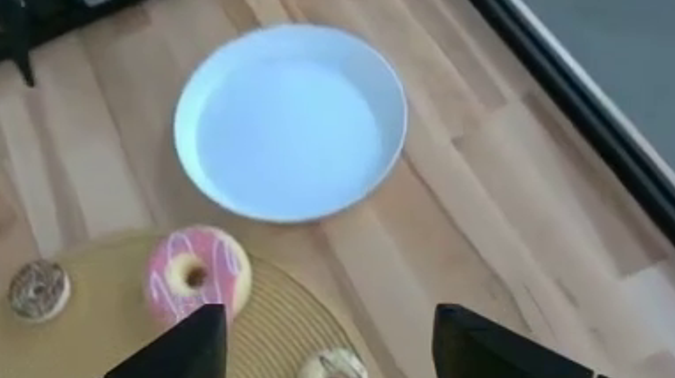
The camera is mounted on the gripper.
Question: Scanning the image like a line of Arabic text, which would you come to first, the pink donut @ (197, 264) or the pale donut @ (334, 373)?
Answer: the pale donut

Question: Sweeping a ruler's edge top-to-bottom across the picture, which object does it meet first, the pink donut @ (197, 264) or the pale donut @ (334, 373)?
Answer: the pink donut

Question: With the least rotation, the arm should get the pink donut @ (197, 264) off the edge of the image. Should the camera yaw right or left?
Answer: right

